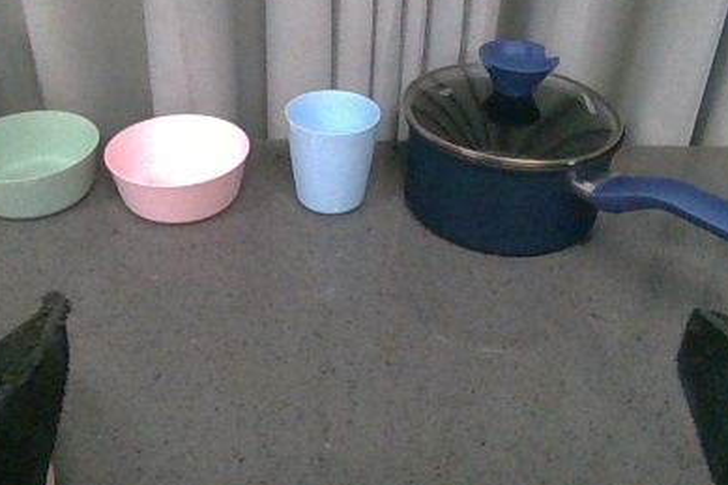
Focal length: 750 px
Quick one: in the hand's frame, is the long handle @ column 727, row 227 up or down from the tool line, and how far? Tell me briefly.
Move the gripper 18.3 cm down.
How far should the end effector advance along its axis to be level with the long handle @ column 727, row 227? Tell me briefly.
I'd say 28.5 cm.
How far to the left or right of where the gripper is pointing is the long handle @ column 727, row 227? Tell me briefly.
24.0 cm right, roughly.
